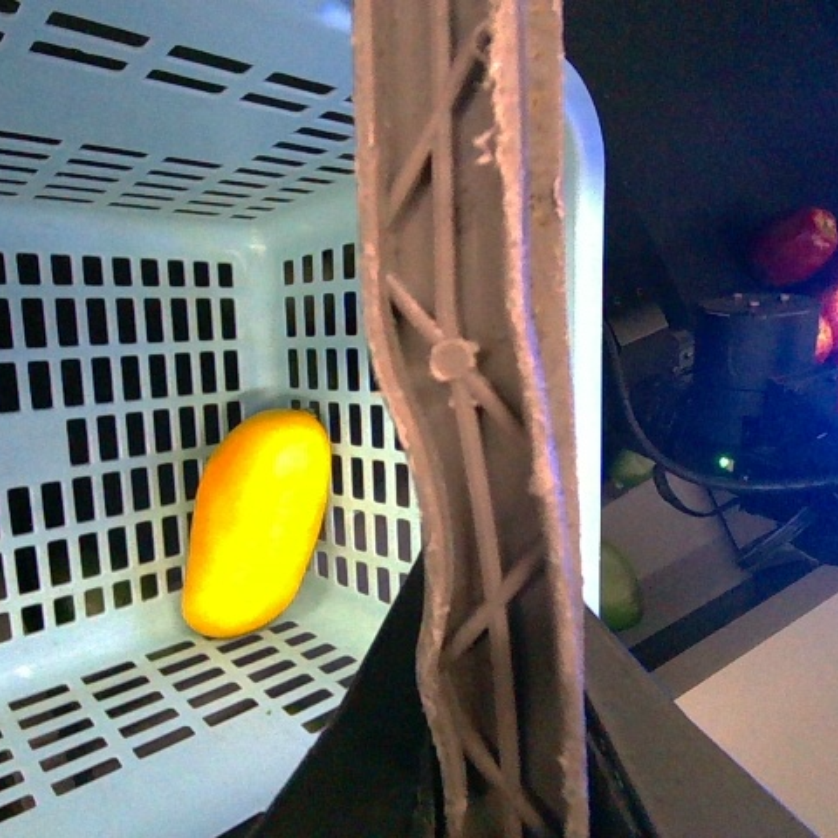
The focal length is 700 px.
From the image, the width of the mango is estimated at 6.0 centimetres.
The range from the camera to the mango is 32.0 centimetres.
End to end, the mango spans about 10.9 centimetres.
